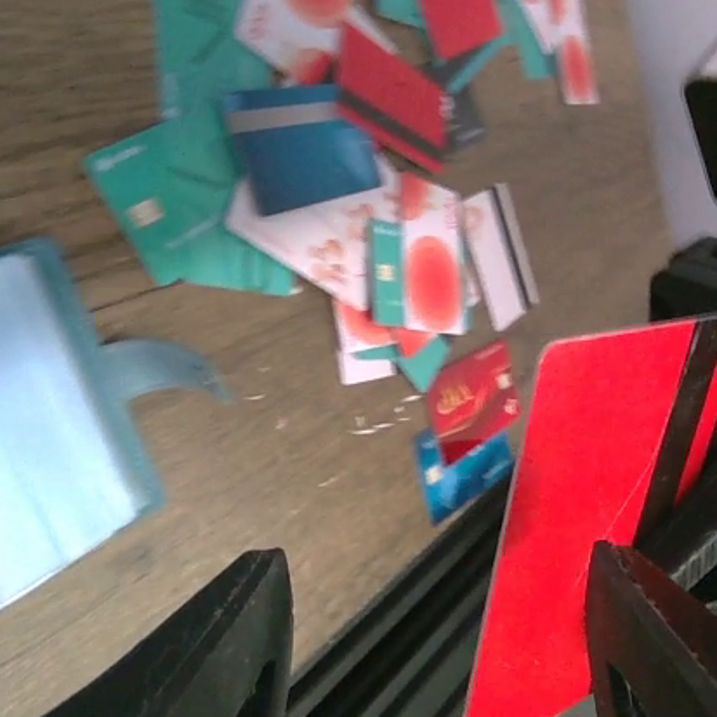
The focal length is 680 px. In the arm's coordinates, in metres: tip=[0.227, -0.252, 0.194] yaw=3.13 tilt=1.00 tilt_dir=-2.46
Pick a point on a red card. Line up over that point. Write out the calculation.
Red card: at (473, 401)
Where the gripper would land: (7, 507)
Gap right in the picture ~ 0.256 m
Gap up in the picture ~ 0.040 m
Picture right, in the arm's axes = (cos(yaw), sin(yaw)) = (cos(3.13), sin(3.13)) = (-1.000, 0.012)
Picture up, in the arm's axes = (-sin(yaw), cos(yaw)) = (-0.012, -1.000)
Move = gap right * picture right + gap up * picture up = 0.256 * (-1.000, 0.012) + 0.040 * (-0.012, -1.000) = (-0.256, -0.037) m
Goal = tip + move = (0.227, -0.252) + (-0.256, -0.037) = (-0.029, -0.289) m
Length of the move = sqrt((-0.256)**2 + (-0.037)**2) = 0.259 m
Lined up before moving (within 0.02 m)? 0.259 >= 0.02, so no
